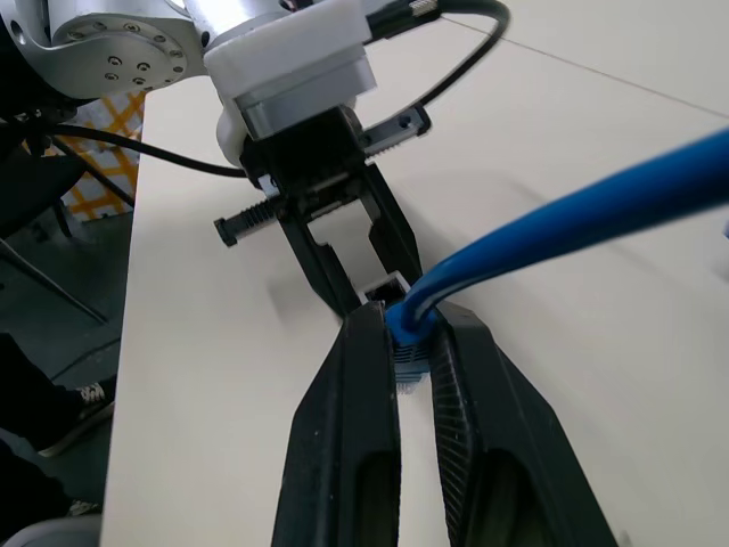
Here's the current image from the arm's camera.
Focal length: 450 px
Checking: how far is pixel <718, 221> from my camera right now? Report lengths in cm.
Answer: 21.7 cm
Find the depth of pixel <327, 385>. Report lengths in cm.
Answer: 6.9 cm
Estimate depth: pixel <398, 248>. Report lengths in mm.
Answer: 195 mm
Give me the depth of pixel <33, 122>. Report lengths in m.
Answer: 0.238 m
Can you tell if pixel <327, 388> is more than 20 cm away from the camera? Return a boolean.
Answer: false
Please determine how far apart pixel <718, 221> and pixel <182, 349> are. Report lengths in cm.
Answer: 27.7 cm
